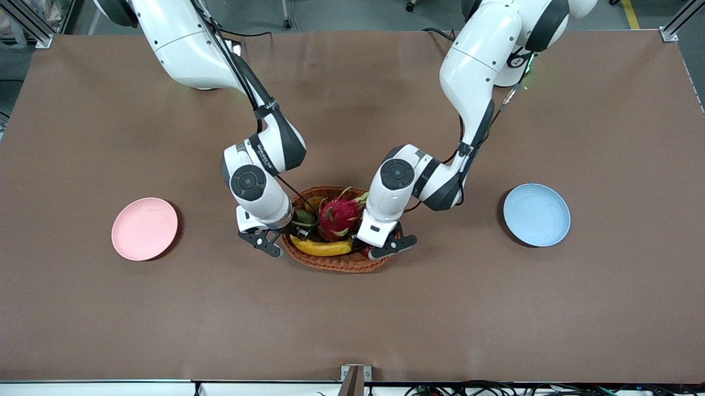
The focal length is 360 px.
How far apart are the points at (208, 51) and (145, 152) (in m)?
0.70
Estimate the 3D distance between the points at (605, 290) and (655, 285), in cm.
14.3
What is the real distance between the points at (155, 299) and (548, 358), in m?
1.10
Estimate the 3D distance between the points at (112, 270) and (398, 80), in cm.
109.7
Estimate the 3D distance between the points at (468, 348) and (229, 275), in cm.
70.2
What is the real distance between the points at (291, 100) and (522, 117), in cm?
80.0
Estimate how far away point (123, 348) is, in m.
0.99
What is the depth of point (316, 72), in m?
1.30
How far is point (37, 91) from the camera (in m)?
1.29
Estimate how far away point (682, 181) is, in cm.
114.2
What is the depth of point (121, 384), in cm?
96.5
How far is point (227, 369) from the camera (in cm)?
97.2
